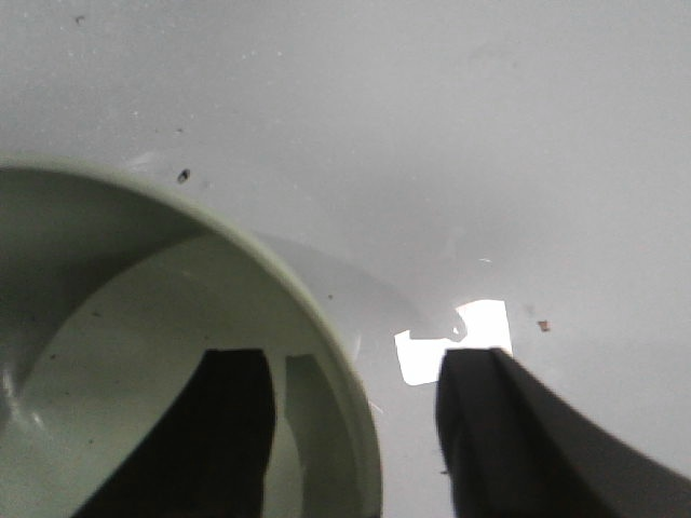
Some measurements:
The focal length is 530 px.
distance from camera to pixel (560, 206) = 6.3 in
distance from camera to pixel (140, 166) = 6.0 in
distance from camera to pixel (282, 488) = 6.7 in
